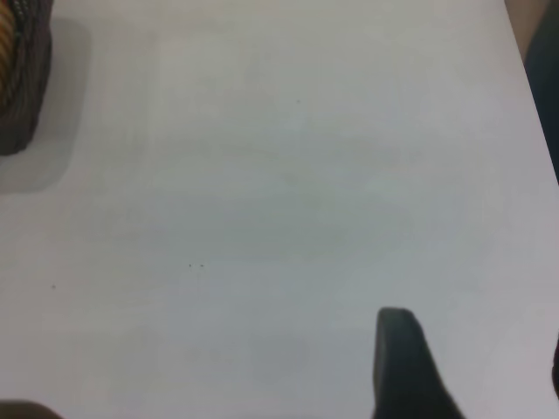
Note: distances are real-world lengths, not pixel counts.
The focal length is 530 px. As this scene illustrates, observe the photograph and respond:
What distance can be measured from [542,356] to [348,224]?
184 mm

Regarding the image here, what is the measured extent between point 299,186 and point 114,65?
0.221 m

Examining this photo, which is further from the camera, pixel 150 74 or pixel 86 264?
pixel 150 74

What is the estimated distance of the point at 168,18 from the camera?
55.6cm

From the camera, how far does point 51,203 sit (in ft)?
1.498

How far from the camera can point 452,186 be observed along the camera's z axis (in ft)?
1.596

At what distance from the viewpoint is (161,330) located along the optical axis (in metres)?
0.415

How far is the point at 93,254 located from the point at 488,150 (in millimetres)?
369

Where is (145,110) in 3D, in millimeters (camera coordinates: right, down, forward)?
(-122, -98, 505)

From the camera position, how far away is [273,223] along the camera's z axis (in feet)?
1.509

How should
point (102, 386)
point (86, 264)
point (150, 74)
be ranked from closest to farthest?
point (102, 386), point (86, 264), point (150, 74)

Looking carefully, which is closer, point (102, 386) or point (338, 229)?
point (102, 386)

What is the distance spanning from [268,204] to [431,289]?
0.509ft

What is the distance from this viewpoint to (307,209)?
0.468 meters

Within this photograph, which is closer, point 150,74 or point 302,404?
point 302,404

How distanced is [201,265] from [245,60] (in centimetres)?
22.3

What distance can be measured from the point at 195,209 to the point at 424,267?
0.663 feet

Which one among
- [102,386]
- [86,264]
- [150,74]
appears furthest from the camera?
[150,74]

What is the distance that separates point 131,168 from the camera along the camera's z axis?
1.562 ft

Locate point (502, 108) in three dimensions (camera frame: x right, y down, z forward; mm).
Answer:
(224, -104, 528)

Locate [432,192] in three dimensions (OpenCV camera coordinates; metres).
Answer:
(0.143, -0.020, 0.482)

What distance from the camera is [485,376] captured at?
0.414 m

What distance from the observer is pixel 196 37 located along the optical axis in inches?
21.55
